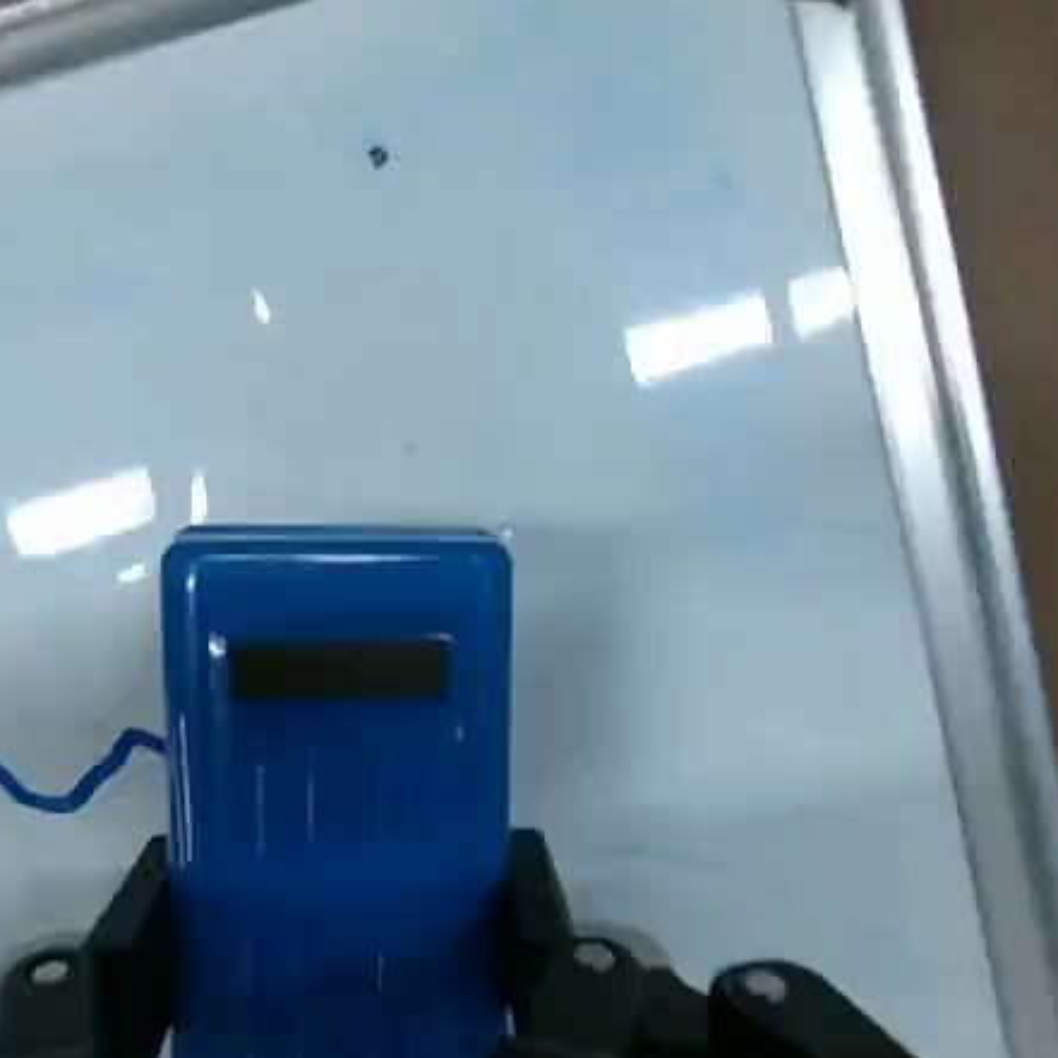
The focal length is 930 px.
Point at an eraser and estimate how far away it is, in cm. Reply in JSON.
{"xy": [334, 778], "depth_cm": 13.0}
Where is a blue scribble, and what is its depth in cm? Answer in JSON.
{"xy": [53, 802], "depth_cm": 18.9}
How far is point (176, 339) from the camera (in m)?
0.18
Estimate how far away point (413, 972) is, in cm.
13.1
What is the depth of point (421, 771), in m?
0.13
